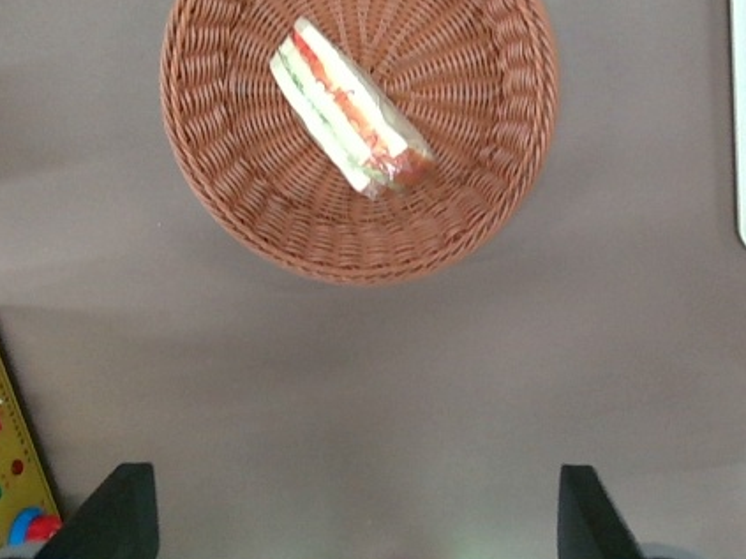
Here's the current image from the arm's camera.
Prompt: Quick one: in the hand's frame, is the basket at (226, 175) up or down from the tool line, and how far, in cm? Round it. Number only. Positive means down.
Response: -5

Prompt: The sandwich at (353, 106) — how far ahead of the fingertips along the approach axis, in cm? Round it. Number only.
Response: 32

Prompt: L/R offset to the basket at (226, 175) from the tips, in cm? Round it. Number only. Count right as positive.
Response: -14

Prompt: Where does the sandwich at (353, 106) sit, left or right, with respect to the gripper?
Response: left

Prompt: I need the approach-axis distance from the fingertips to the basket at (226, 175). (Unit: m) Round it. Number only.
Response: 0.40

